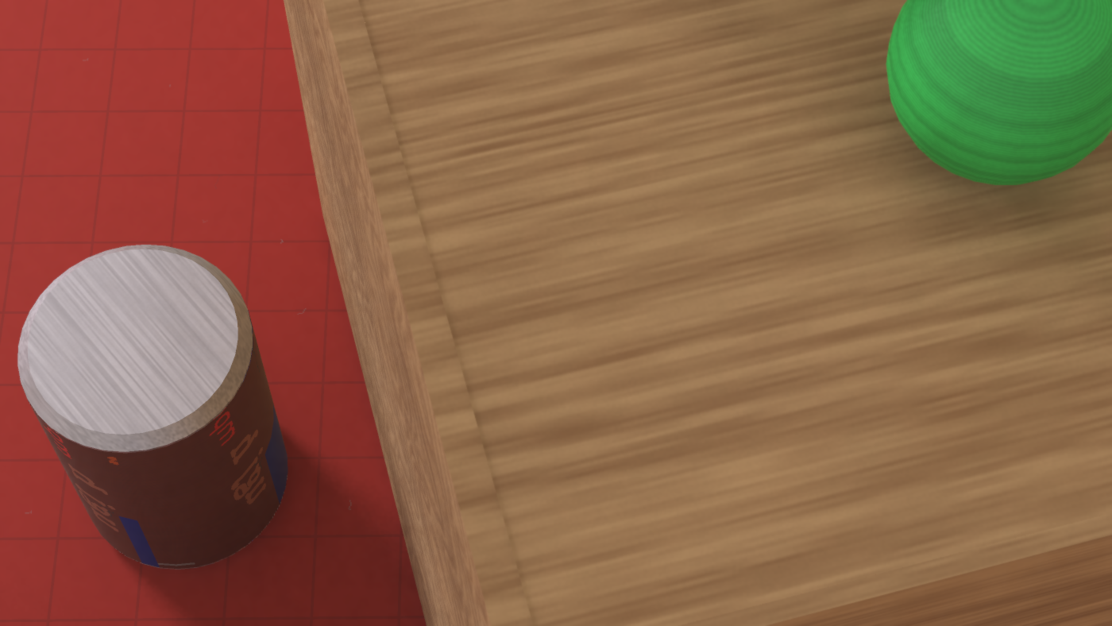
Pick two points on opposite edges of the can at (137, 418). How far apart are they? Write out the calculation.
Actual size ≈ 7.3 cm
Edges: (60, 459), (260, 353)
Size in pixels = √((260 - 60)² + (459 - 353)²) = 226 px
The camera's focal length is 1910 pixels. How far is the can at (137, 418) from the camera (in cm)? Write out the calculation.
Distance from the camera = focal length · actual size / size in pixels = 1910 · 7.3 / 226 = 61.7 cm
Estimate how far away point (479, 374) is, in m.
0.363
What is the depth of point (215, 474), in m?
0.624
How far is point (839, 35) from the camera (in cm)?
40.2
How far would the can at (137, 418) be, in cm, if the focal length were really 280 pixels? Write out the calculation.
Distance from the camera = focal length · actual size / size in pixels = 280 · 7.3 / 226 = 9.0 cm
